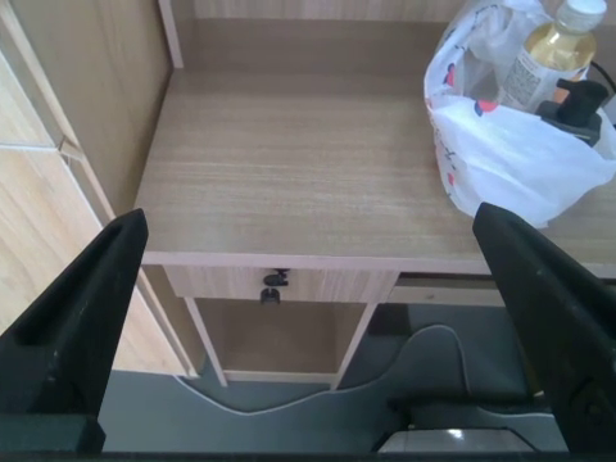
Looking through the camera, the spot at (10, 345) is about 76 mm away.
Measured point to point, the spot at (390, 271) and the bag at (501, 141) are 171 mm apart.
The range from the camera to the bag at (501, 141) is 441 mm.
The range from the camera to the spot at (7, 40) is 303 mm.
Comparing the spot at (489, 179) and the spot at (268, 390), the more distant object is the spot at (268, 390).
